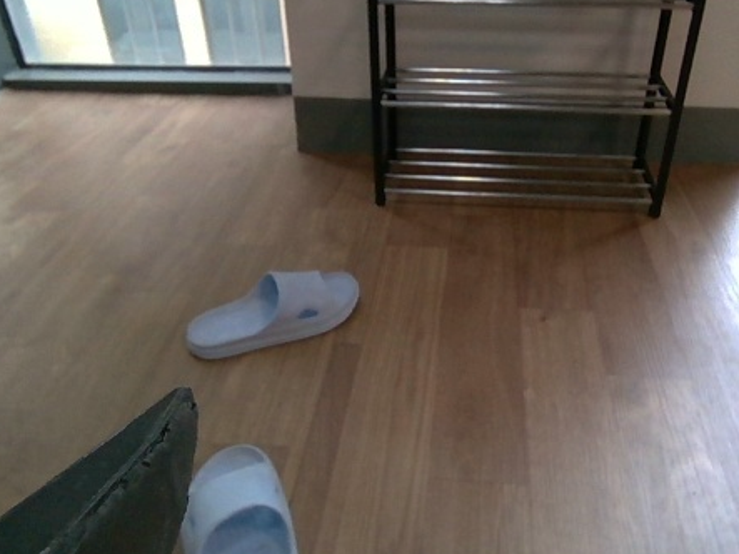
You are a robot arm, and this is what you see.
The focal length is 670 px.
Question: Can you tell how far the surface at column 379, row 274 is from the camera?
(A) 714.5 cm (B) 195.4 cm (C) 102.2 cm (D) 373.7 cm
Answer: (C)

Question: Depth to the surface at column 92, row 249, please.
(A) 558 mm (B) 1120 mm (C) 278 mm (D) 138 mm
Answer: (B)

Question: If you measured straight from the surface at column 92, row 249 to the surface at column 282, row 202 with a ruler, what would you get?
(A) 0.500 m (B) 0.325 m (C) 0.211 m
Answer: (B)

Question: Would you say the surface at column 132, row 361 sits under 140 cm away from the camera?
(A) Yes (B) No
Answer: (A)

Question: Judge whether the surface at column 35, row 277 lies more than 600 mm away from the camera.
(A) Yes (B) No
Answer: (A)

